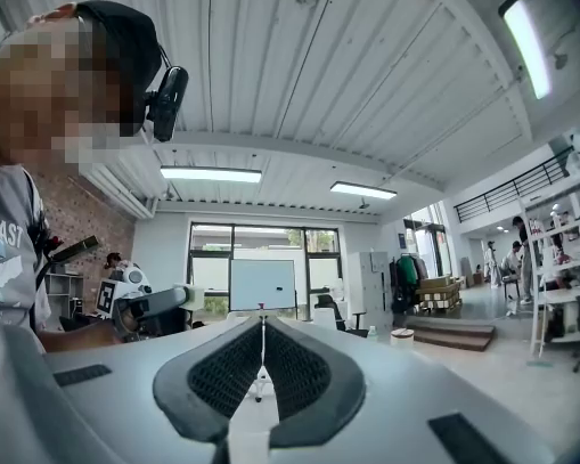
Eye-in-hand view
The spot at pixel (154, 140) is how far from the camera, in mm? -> The spot at pixel (154, 140) sits 1365 millimetres from the camera.
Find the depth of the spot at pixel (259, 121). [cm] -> The camera sees the spot at pixel (259, 121) at a depth of 160.4 centimetres.
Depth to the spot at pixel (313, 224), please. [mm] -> The camera is separated from the spot at pixel (313, 224) by 4227 millimetres.
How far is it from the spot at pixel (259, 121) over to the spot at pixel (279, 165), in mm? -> Measured point to point, the spot at pixel (259, 121) and the spot at pixel (279, 165) are 828 millimetres apart.
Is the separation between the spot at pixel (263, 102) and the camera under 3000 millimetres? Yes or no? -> yes
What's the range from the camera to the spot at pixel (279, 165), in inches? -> The spot at pixel (279, 165) has a depth from the camera of 94.0 inches.
